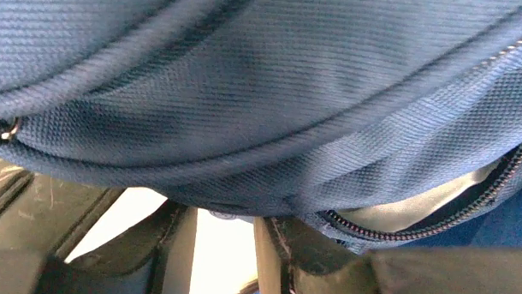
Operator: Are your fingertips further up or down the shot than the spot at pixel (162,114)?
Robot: Down
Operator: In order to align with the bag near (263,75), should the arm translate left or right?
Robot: Right
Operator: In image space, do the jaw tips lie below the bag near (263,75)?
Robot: Yes
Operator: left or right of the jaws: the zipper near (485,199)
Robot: Right
